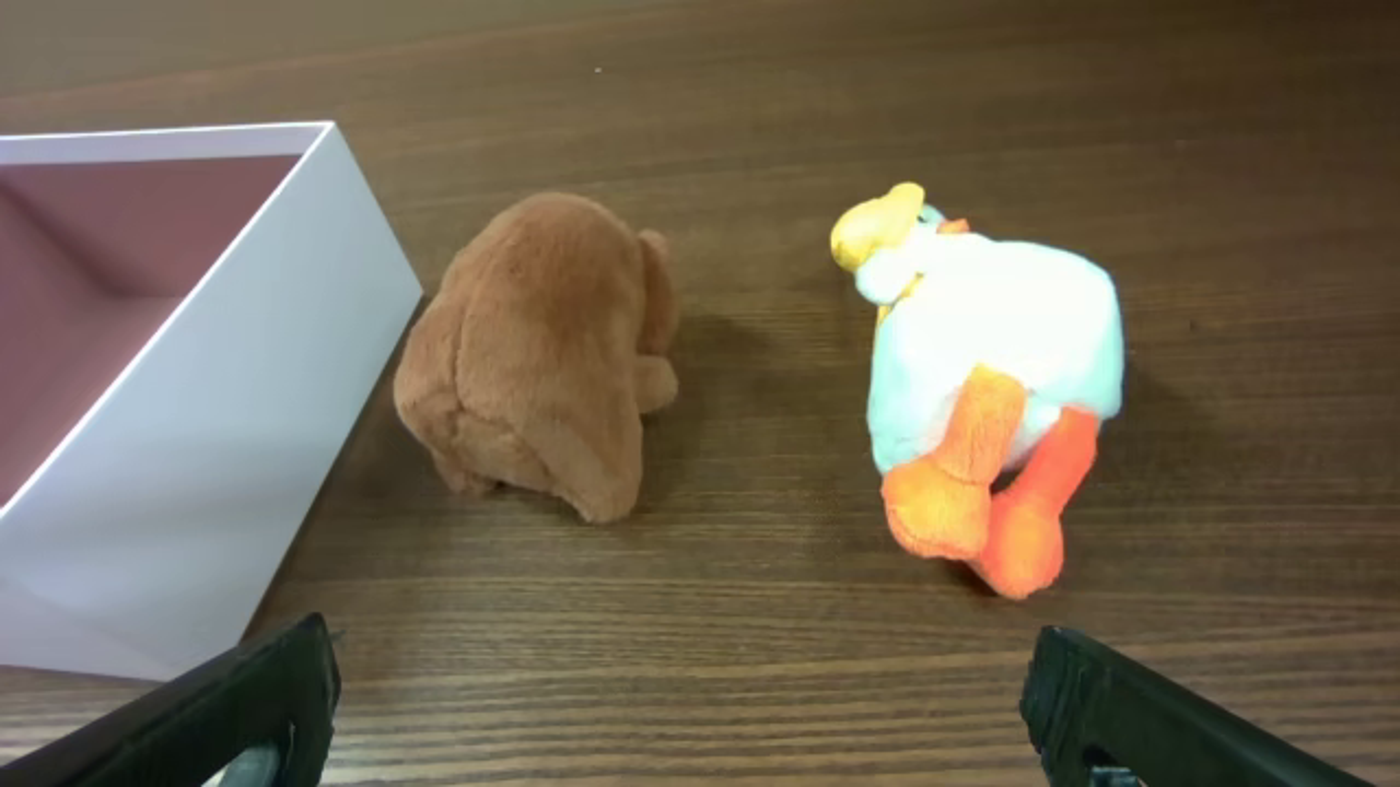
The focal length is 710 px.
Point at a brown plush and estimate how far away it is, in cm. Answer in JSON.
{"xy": [547, 361], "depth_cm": 21.4}
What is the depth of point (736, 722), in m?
0.20
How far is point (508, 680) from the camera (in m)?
0.22
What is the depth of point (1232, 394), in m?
0.26
